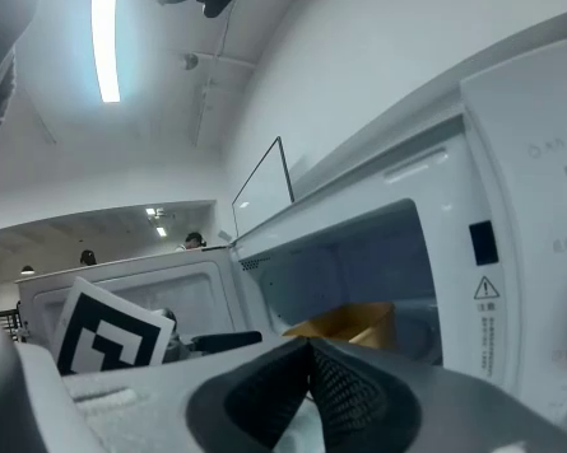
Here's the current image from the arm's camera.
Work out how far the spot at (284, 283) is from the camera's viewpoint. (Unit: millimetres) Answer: Approximately 391 mm.
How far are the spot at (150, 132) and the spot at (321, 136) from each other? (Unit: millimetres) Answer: My estimate is 2907 mm.
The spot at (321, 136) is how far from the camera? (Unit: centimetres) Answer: Maybe 110.6 cm.
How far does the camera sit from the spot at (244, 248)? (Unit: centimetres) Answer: Estimated at 29.9 cm.
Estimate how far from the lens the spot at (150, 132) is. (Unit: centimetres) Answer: Estimated at 262.1 cm.
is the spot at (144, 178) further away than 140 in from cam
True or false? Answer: False.
